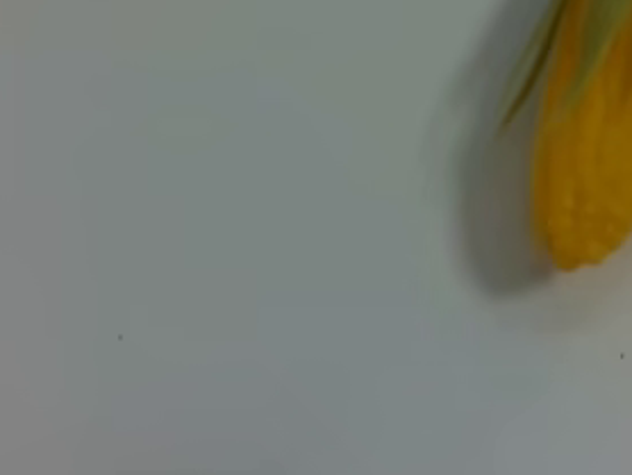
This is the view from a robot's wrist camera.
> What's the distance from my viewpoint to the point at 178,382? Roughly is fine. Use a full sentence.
In this image, the depth of the point at 178,382 is roughly 38 centimetres.
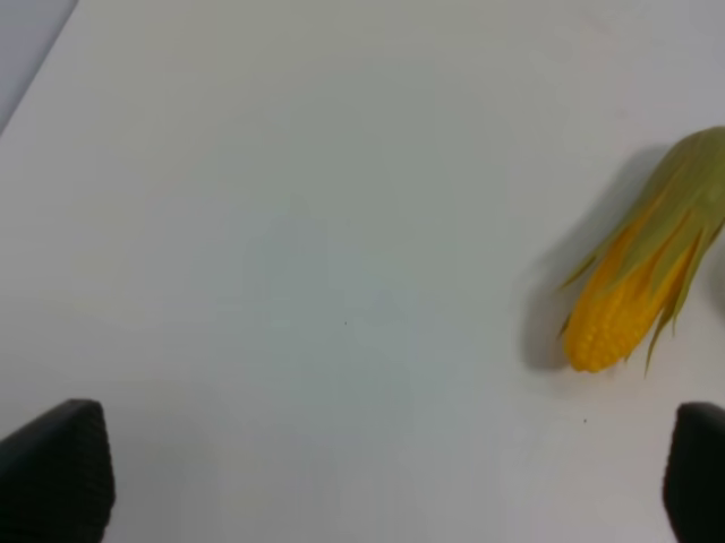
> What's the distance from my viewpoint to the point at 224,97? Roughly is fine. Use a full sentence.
In this image, the depth of the point at 224,97 is roughly 47 centimetres.
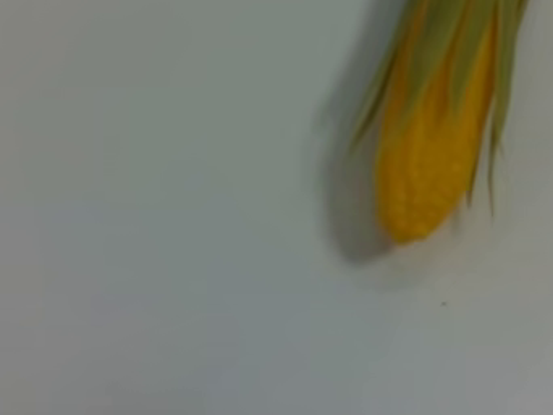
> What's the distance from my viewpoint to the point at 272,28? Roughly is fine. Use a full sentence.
In this image, the depth of the point at 272,28 is roughly 44 centimetres.
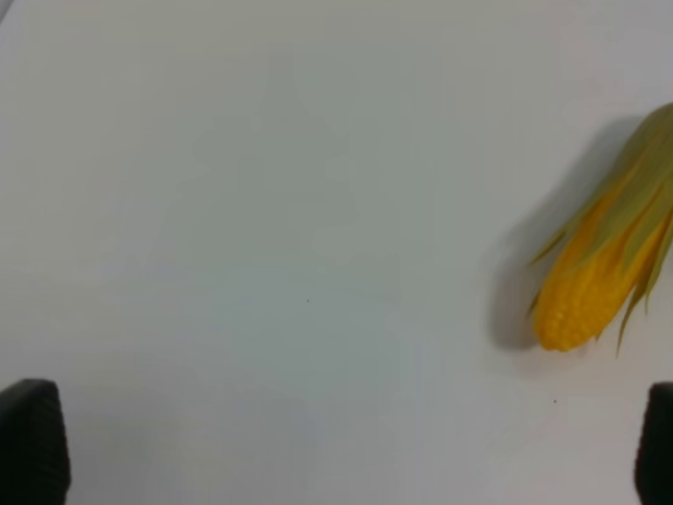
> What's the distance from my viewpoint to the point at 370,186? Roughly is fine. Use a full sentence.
In this image, the depth of the point at 370,186 is roughly 43 centimetres.
